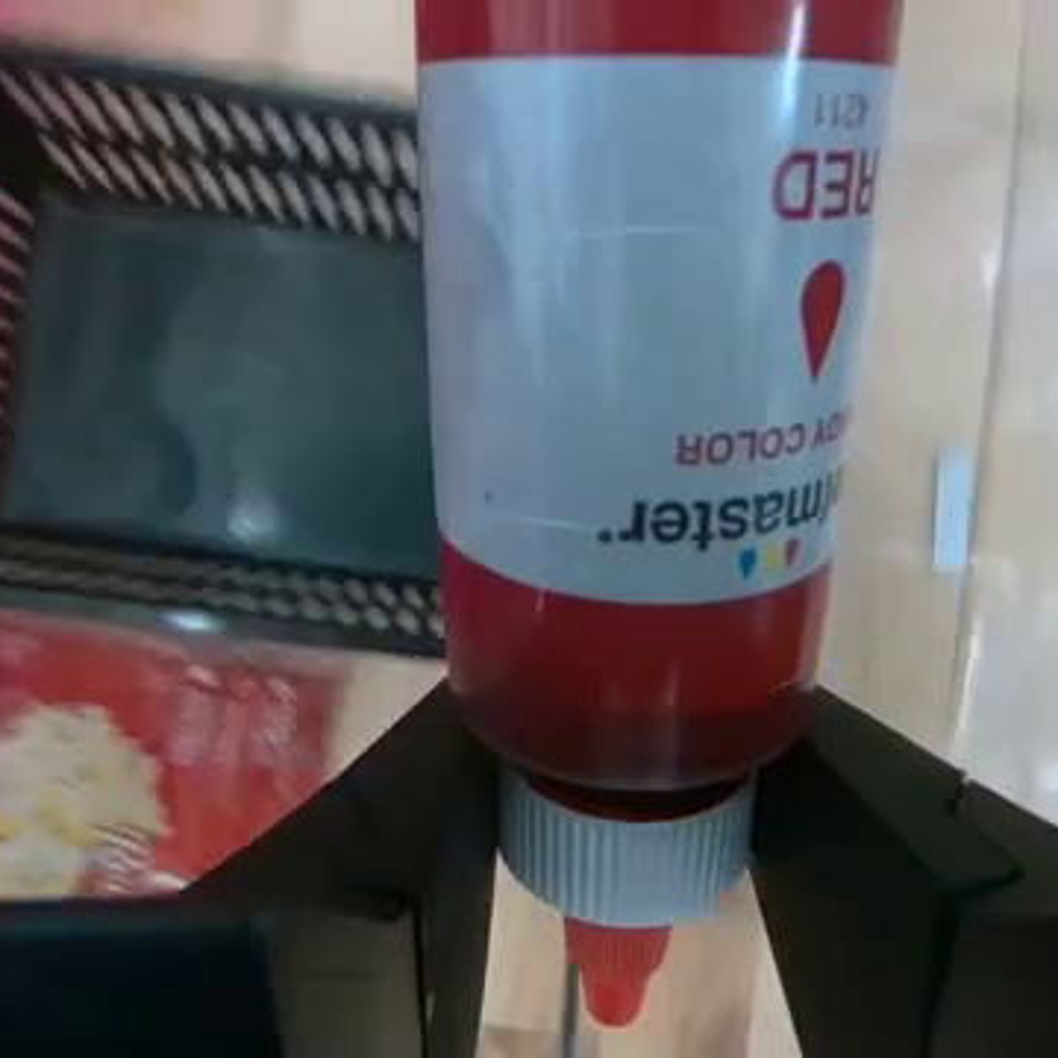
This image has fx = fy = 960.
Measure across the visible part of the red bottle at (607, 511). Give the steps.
Real size ≈ 3.1 cm
Edges: (442, 511), (833, 511)
Size in pixels = 833 - 442 = 391 px
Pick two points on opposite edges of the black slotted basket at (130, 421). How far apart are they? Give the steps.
Real size ≈ 11.4 cm
Edges: (121, 619), (199, 78)
Size in pixels = sqrt((199 - 121)^2 + (619 - 78)^2) = 547 px
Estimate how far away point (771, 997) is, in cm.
25.8
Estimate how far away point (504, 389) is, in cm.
7.0
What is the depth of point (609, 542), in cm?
7.1
